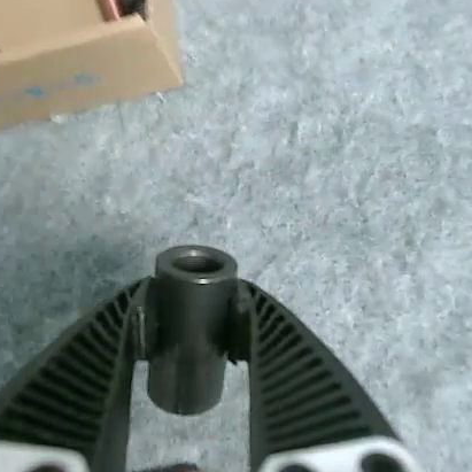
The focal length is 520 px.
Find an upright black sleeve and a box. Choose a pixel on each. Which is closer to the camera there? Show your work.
Upright black sleeve: pixel (191, 333), depth ≈ 12.1 cm
Box: pixel (10, 87), depth ≈ 22.0 cm
Comparison: 12.1 < 22.0
Answer: upright black sleeve
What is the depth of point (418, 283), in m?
0.196
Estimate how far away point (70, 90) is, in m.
0.227
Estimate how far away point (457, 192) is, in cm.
20.2
